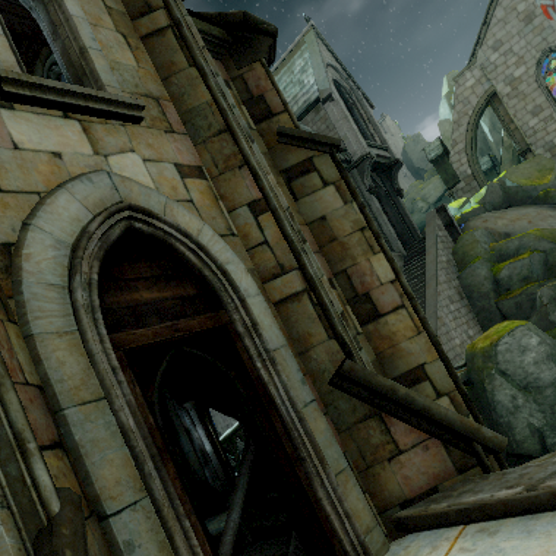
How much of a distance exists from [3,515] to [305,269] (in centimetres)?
382

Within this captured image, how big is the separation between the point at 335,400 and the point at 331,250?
3.04 metres

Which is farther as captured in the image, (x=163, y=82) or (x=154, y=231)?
(x=163, y=82)

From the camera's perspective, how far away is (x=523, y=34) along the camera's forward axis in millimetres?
30891

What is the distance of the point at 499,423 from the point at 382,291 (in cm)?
1001

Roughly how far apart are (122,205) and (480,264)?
2166 cm

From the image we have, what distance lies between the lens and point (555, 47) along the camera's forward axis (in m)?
29.9

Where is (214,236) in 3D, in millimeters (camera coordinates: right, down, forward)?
(-687, -407, 4999)

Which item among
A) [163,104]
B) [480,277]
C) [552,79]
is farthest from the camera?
[552,79]

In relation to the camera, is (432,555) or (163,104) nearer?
(432,555)

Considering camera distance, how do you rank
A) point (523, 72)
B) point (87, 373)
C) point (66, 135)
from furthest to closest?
1. point (523, 72)
2. point (66, 135)
3. point (87, 373)

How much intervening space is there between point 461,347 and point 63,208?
1880 centimetres

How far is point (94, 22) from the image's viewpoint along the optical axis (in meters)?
5.55

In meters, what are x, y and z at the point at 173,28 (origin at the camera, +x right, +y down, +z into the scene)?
(-1.30, -2.95, 6.11)

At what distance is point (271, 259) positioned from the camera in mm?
5338

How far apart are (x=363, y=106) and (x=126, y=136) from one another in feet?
93.8

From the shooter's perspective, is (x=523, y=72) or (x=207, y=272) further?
(x=523, y=72)

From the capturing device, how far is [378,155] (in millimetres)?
29166

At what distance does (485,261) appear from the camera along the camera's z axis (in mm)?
23181

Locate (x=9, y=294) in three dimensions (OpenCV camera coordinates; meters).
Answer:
(-1.88, 0.12, 3.15)

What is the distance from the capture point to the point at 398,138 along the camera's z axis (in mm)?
74774

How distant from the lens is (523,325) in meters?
15.4

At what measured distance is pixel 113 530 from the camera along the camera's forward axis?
2709mm
